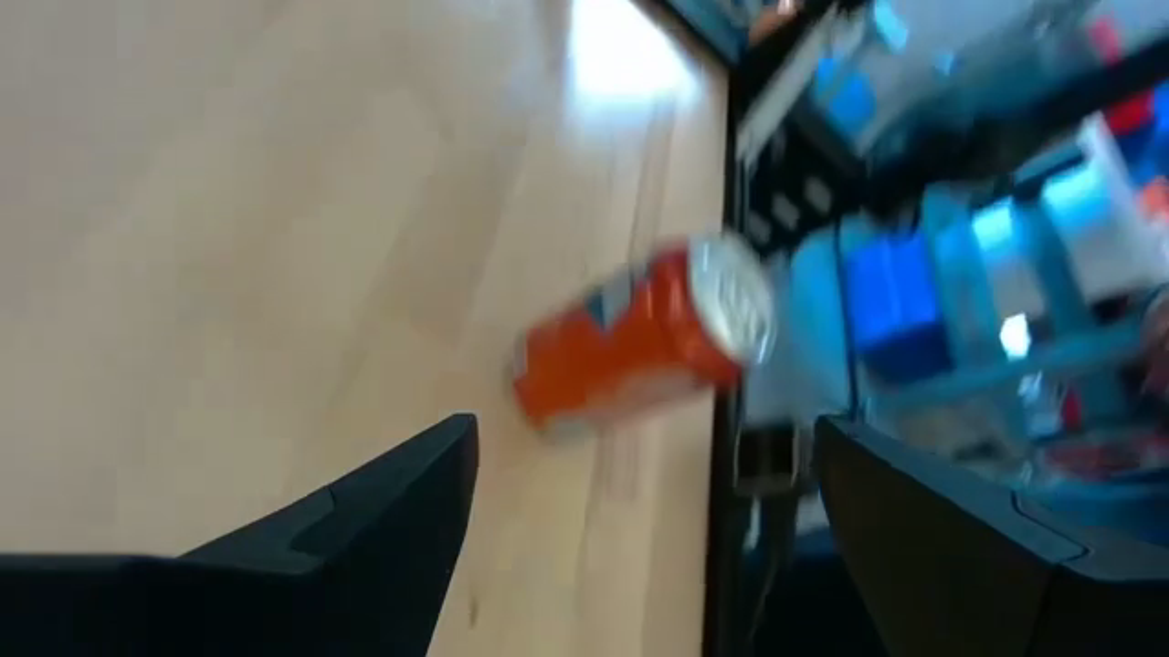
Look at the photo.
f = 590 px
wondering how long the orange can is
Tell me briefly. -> Measured end to end, the orange can is approximately 5.2 inches.
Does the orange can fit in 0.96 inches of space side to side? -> no
